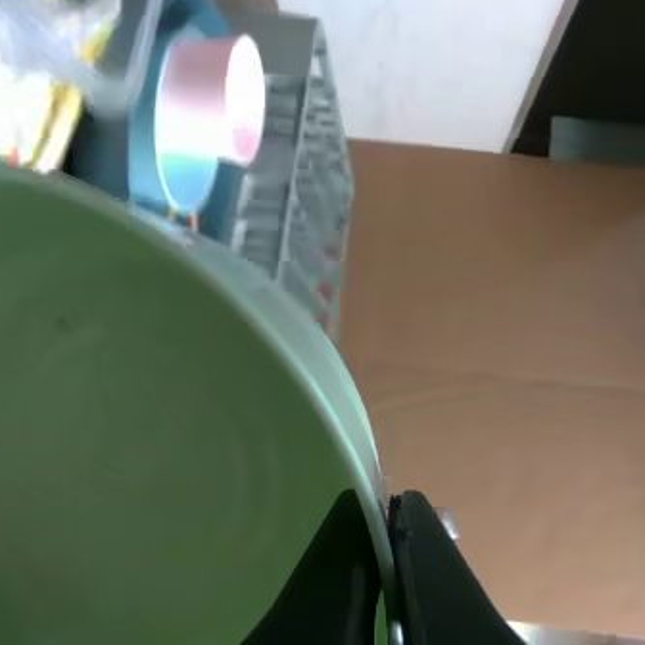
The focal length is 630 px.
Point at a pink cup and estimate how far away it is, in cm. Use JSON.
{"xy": [210, 89], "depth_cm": 35.7}
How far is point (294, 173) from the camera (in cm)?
54.5
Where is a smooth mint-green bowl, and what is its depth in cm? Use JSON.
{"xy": [66, 444], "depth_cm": 12.6}
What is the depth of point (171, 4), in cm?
37.3
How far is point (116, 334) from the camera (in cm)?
11.7
